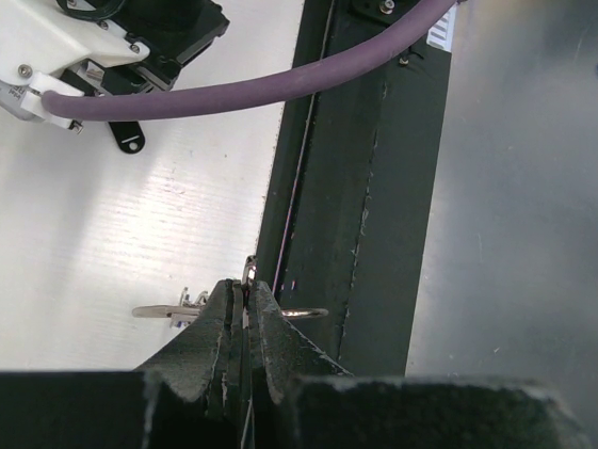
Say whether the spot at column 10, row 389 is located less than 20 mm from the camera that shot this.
no
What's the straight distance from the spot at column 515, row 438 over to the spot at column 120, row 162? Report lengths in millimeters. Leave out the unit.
361
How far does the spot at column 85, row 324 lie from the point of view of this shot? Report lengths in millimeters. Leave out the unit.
326
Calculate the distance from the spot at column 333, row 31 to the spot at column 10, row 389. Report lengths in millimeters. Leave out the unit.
455
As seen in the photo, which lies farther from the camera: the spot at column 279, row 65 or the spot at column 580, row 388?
spot at column 580, row 388
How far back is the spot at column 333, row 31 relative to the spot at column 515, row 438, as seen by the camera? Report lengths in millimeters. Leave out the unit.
408
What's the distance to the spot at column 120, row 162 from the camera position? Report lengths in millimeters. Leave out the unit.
352
